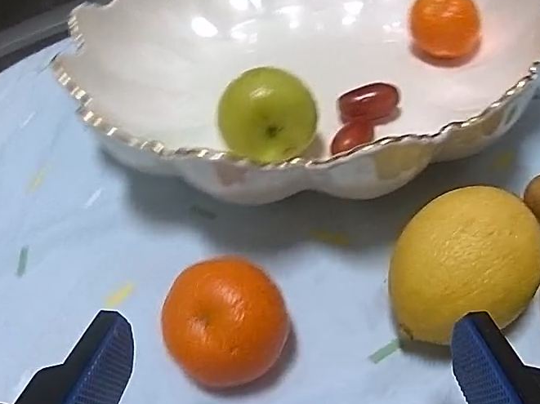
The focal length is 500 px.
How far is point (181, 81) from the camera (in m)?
0.311
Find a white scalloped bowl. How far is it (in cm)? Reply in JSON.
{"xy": [317, 0], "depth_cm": 35.6}
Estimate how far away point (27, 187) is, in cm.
26.8
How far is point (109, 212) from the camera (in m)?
0.247
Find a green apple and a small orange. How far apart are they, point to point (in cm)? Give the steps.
Green apple: pixel (266, 114), depth ~ 22.0 cm
Small orange: pixel (225, 324), depth ~ 16.1 cm
Offset in the image plane ~ 7.8 cm
Depth offset = 22.0 - 16.1 = 5.9 cm
Total distance = sqrt(offset in the image plane**2 + depth offset**2) = sqrt(7.8**2 + 5.9**2) = 9.8 cm
